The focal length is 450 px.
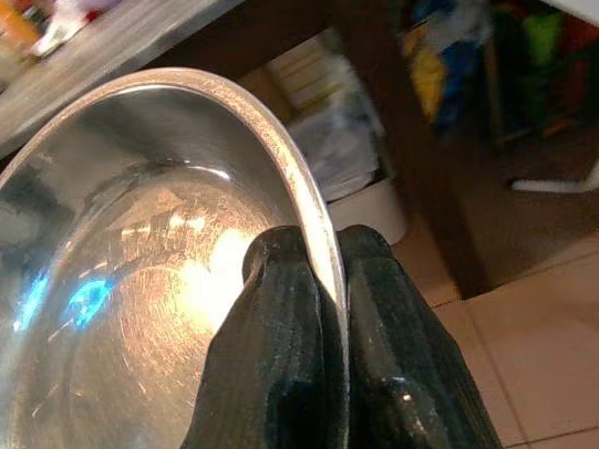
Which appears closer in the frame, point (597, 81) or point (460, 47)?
point (460, 47)

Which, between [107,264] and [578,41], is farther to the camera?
[578,41]

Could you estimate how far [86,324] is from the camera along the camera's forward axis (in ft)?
0.53

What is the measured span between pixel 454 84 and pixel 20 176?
798 millimetres

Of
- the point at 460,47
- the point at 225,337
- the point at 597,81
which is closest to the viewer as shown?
the point at 225,337

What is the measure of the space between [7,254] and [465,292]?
84.5cm

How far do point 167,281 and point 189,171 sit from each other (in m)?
0.04

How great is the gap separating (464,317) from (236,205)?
829mm

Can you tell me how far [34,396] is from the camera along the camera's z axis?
160mm

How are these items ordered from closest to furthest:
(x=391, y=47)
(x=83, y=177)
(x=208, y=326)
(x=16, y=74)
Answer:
(x=208, y=326), (x=83, y=177), (x=391, y=47), (x=16, y=74)

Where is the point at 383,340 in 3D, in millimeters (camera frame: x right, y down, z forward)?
(12, 16, 63)

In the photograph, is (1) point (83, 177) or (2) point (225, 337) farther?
(1) point (83, 177)

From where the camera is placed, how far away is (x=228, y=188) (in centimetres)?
13.9

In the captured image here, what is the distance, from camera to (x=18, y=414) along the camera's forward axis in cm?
15.9

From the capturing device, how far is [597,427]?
26.90 inches

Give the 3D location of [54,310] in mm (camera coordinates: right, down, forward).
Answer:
(-94, 33, 168)

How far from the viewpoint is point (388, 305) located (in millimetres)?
68

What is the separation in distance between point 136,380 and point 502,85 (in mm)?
977

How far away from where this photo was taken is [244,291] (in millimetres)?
75

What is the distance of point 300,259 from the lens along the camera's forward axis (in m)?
0.08

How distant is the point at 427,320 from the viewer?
68 mm

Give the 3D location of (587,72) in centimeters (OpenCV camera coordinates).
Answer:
(54.5, -28.8, 85.7)

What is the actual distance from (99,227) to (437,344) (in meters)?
0.14
